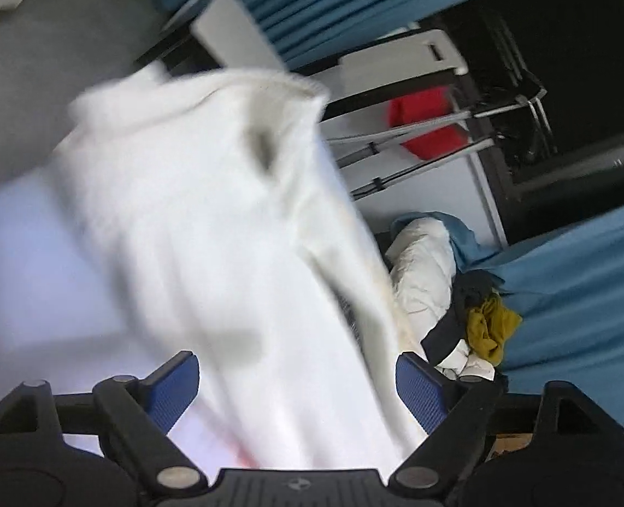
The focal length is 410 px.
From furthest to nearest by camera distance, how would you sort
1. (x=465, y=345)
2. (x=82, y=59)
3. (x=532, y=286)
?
(x=532, y=286) → (x=465, y=345) → (x=82, y=59)

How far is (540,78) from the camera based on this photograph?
1.527 metres

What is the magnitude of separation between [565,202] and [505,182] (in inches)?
13.84

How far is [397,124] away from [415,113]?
0.106 metres

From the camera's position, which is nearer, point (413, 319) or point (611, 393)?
point (413, 319)

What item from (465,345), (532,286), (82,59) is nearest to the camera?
(82,59)

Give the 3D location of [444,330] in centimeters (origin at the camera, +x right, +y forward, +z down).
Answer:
(44.8, 131.8, 25.9)

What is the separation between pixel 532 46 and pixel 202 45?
1.424 meters

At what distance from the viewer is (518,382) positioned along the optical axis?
6.178 ft

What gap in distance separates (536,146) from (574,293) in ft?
2.960

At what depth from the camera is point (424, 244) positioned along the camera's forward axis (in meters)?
1.364

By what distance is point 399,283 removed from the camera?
4.051ft

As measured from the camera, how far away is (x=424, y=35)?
1.261 metres

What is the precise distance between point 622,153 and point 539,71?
560 mm

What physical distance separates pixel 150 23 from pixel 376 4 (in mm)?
964

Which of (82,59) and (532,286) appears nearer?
(82,59)

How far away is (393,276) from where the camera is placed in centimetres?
128.3

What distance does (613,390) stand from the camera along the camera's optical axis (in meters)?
1.716

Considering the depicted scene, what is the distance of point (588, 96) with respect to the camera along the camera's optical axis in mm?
1472

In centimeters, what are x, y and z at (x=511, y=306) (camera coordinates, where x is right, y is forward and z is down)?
(92.7, 173.8, 24.3)

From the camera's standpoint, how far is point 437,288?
1.330 metres

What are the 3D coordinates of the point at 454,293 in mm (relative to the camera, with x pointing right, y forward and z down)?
(525, 1447, 144)
